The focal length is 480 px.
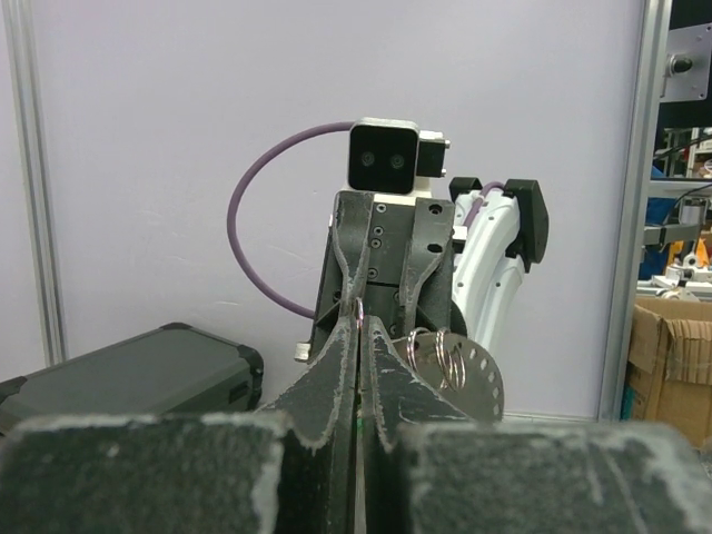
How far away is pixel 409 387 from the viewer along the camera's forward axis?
0.301 ft

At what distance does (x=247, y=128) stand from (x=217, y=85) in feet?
0.287

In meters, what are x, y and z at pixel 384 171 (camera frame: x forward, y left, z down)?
(0.291, -0.017, -0.057)

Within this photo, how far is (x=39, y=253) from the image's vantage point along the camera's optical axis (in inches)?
35.92

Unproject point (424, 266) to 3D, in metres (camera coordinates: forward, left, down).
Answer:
(0.221, -0.032, 0.000)

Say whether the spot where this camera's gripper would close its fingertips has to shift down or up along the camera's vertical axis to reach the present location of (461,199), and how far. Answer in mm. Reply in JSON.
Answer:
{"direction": "up", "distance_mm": 90}

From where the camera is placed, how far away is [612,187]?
71.5 cm

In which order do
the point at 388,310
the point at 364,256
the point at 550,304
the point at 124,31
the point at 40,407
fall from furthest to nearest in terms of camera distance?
the point at 124,31, the point at 550,304, the point at 40,407, the point at 388,310, the point at 364,256

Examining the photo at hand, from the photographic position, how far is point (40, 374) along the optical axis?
0.668m

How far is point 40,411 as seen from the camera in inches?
23.16

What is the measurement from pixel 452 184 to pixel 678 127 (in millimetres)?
540

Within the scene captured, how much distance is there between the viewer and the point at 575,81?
0.700 m

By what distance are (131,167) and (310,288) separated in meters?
0.389

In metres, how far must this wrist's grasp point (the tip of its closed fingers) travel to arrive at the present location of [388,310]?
0.098

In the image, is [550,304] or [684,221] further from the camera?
[684,221]

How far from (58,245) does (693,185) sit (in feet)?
3.951

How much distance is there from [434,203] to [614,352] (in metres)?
0.624

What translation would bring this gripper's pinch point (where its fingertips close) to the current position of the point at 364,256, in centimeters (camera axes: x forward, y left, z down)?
(7.6, -0.3, -2.4)

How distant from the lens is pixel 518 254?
0.532m

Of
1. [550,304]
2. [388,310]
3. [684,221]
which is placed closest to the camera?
[388,310]

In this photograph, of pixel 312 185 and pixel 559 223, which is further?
pixel 312 185

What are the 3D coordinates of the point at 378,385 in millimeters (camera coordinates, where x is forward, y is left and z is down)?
(93, -4, 23)

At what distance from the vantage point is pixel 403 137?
0.281 metres

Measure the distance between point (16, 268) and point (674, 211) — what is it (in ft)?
4.106

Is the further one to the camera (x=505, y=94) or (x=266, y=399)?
(x=266, y=399)

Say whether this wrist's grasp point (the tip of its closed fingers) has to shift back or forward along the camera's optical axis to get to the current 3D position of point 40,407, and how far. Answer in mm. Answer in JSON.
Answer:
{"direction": "forward", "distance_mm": 445}

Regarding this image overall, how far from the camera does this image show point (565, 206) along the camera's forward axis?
0.732 meters
